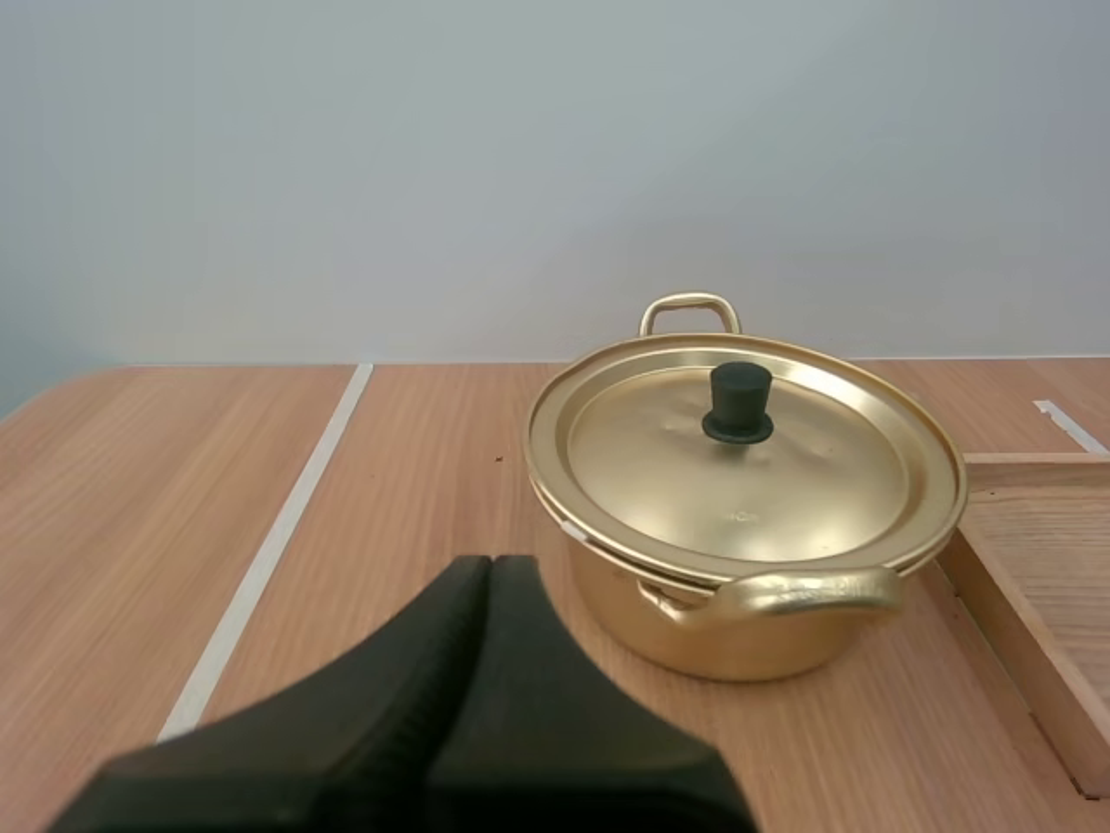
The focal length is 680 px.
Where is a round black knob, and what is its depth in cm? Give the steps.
Pixel: (737, 420)
Endpoints: (737, 361), (737, 443)
Size in pixels = 443 - 361 = 82 px
Real size ≈ 3.2 cm
Distance from the camera = focal length · real size / size in pixels = 680 · 3.2 / 82 = 26.5 cm
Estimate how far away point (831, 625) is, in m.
0.226
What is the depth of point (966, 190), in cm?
41.1
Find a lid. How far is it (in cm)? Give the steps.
Pixel: (706, 459)
Endpoints: (560, 374), (925, 558)
Size in pixels = √((925 - 560)² + (558 - 374)²) = 409 px
Real size ≈ 16.7 cm
Distance from the camera = focal length · real size / size in pixels = 680 · 16.7 / 409 = 27.8 cm
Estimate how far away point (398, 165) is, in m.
0.408
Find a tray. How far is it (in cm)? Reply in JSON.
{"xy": [1027, 563], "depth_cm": 29.6}
